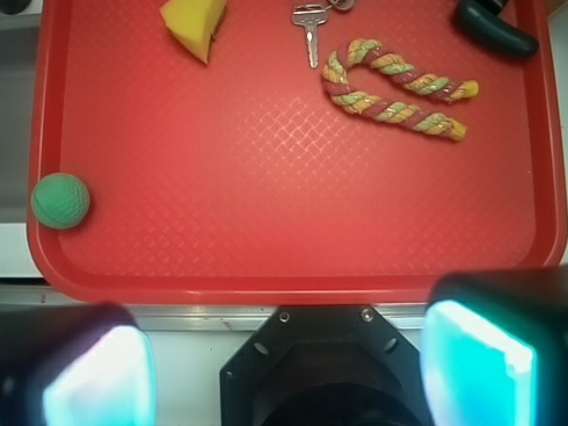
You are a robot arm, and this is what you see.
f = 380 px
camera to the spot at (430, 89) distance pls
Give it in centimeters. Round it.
29
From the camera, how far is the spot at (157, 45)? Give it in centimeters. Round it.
31
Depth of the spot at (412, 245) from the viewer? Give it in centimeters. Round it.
30
